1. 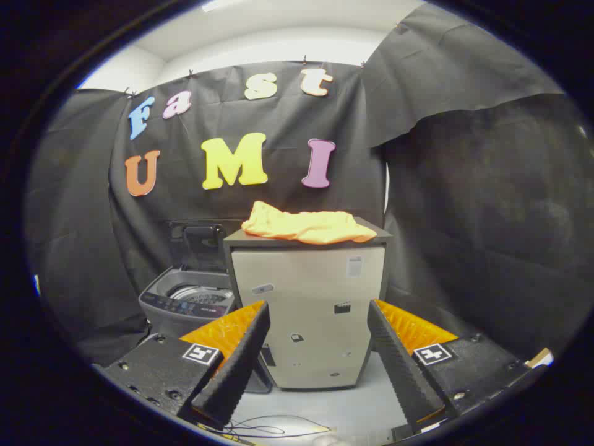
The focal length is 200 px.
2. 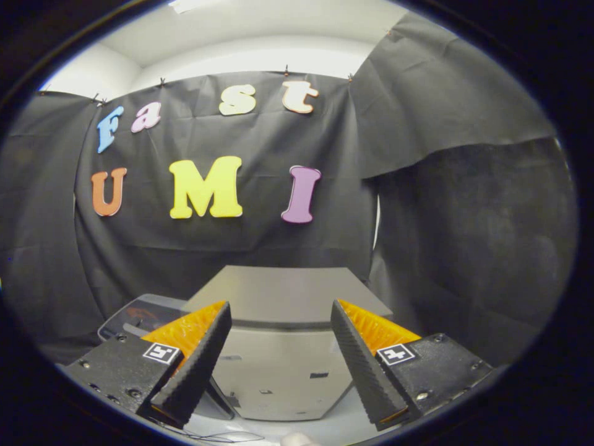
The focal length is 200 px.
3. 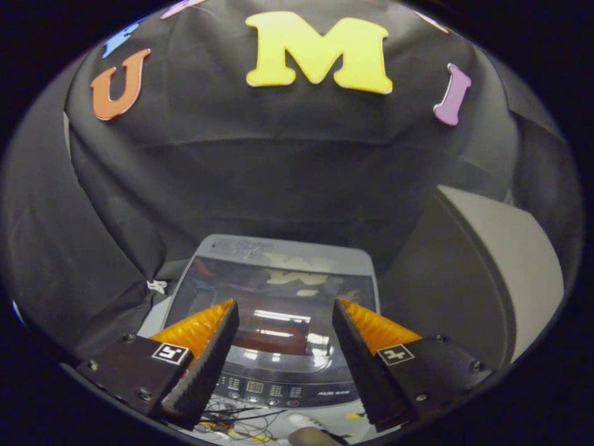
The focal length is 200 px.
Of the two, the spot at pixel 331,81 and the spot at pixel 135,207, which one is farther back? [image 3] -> spot at pixel 135,207
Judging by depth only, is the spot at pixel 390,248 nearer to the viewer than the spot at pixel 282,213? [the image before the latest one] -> yes
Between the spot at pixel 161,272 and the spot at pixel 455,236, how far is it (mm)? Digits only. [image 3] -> 1131
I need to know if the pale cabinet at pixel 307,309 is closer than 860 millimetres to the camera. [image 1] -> yes
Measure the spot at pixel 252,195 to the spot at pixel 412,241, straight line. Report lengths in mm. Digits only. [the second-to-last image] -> 698
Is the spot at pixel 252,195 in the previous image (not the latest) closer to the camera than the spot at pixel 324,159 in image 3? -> no
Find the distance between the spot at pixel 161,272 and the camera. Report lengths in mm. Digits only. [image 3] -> 824
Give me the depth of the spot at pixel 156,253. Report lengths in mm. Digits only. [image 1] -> 1053
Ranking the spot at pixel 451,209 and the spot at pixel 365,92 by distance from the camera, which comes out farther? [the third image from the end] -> spot at pixel 365,92
